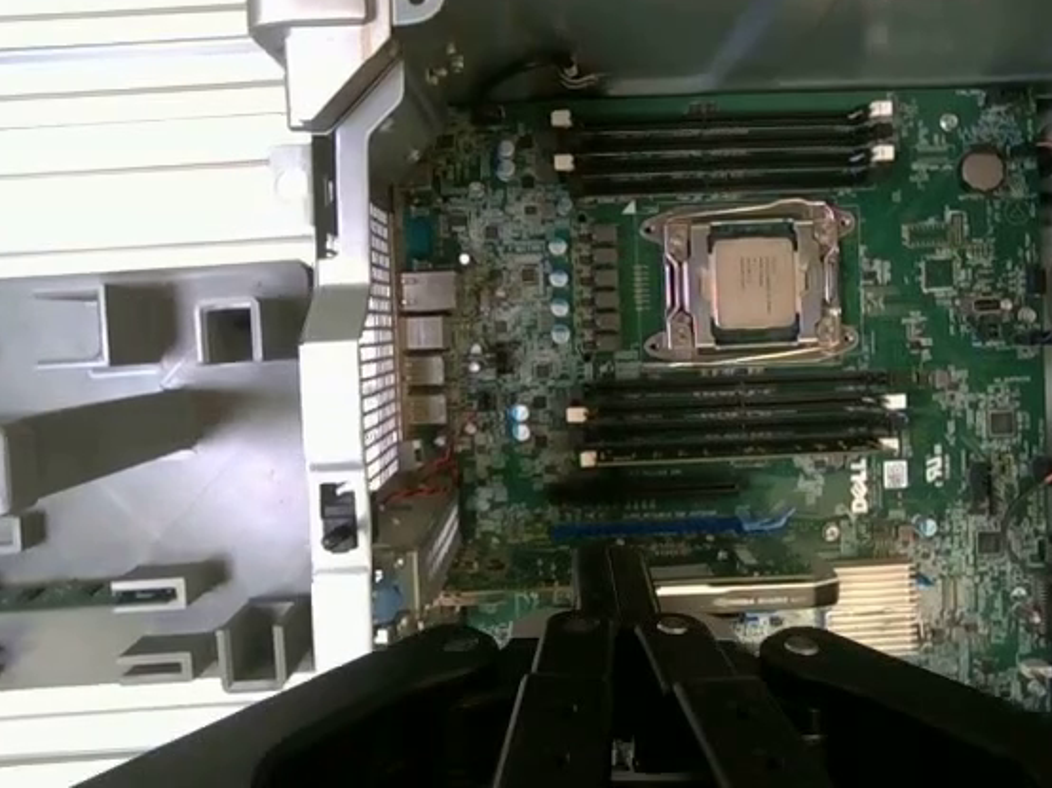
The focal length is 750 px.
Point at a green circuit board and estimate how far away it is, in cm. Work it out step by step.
Pixel: (940, 257)
Edges: (449, 411), (1044, 397)
Size in the image = sqrt((1044 - 449)^2 + (411 - 397)^2) = 595 px
Actual size ≈ 28.5 cm
Distance from the camera = focal length * actual size / size in the image = 750 * 28.5 / 595 = 35.9 cm
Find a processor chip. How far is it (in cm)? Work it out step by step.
Pixel: (751, 266)
Edges: (755, 238), (755, 329)
Size in the image = 329 - 238 = 91 px
Actual size ≈ 4.3 cm
Distance from the camera = focal length * actual size / size in the image = 750 * 4.3 / 91 = 35.4 cm
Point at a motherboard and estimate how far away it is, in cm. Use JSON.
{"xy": [726, 333], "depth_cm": 35.2}
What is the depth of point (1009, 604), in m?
0.36
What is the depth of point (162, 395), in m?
0.35
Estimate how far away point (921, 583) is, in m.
0.35
